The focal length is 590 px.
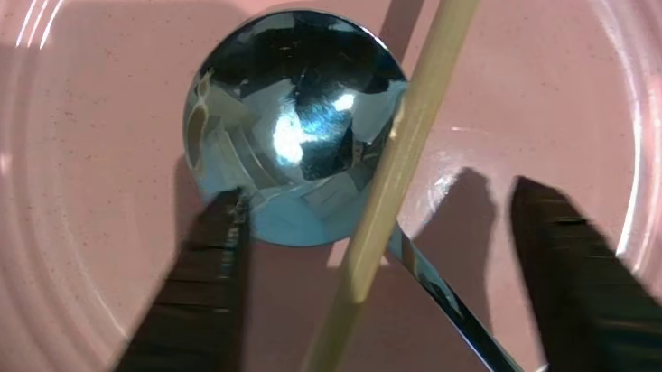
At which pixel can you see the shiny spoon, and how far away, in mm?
(292, 120), 123 mm

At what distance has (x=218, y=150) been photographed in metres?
0.126

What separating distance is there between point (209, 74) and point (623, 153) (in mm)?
101

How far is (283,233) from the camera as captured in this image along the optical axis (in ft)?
0.422

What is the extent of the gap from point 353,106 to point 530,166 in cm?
5.1

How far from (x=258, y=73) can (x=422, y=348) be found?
0.250 feet

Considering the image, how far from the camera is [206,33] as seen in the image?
0.141m

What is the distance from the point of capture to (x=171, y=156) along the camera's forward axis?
0.142 meters

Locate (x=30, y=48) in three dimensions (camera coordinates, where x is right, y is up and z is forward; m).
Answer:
(-0.070, 0.032, 0.136)

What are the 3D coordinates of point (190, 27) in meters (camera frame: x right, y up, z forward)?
(-0.034, 0.037, 0.141)

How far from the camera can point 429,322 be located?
0.468 ft

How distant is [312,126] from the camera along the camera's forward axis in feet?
0.402

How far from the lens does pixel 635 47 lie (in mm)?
143

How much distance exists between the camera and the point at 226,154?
0.125 m

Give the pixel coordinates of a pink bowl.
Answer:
(16, 173)

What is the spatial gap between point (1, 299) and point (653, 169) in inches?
6.24
